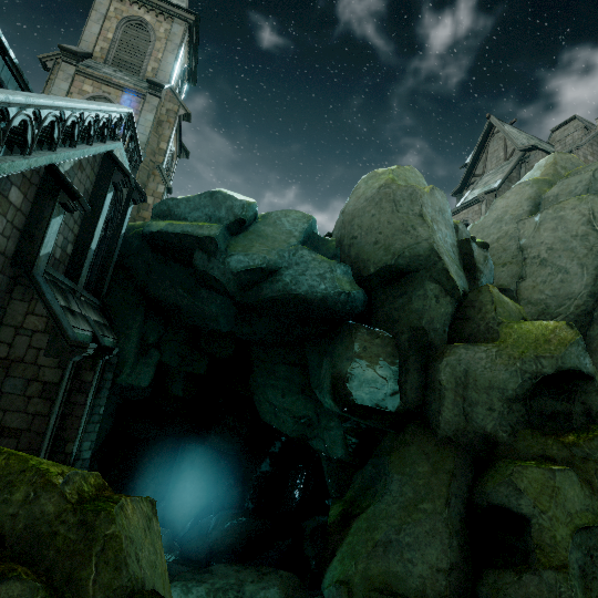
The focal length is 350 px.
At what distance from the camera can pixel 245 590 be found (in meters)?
13.6

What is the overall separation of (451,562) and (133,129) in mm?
16957

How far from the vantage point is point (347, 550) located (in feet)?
33.0

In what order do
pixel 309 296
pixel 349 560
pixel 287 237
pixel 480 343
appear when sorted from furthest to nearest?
pixel 287 237, pixel 309 296, pixel 480 343, pixel 349 560

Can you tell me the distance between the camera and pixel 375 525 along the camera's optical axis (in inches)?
395

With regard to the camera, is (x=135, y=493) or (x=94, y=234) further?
(x=135, y=493)

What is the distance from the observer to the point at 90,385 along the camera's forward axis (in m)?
10.3

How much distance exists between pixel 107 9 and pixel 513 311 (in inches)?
1025

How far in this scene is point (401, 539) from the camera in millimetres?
9418

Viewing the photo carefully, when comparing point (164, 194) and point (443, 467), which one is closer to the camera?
point (443, 467)

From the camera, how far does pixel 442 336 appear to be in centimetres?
1163

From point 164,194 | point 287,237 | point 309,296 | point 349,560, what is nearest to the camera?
point 349,560

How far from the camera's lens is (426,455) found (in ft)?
33.8

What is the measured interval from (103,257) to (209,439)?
1416 cm

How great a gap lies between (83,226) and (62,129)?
3.43 meters

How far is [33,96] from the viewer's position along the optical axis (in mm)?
6612

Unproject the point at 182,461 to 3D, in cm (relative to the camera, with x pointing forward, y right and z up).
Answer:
(2226, -738, -1028)

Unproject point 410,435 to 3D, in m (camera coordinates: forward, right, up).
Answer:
(11.09, 3.51, -4.31)

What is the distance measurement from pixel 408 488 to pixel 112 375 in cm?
1172

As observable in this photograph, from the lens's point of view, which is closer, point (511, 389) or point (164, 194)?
point (511, 389)

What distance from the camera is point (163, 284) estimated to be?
1420 cm

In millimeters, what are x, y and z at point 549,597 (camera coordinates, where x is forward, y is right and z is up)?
(6982, 5018, -5968)

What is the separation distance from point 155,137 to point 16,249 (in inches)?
574
